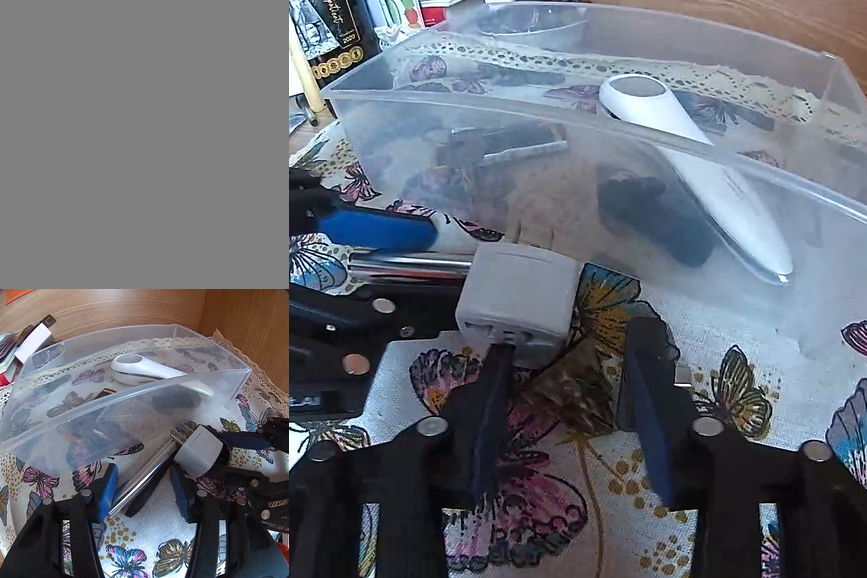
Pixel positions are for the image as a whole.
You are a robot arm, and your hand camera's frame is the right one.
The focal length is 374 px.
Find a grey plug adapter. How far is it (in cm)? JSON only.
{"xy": [519, 301], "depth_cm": 11.2}
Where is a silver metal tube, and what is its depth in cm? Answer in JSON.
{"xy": [408, 264], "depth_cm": 14.8}
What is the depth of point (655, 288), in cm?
15.1
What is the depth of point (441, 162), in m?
0.15
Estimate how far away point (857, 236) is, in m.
0.08
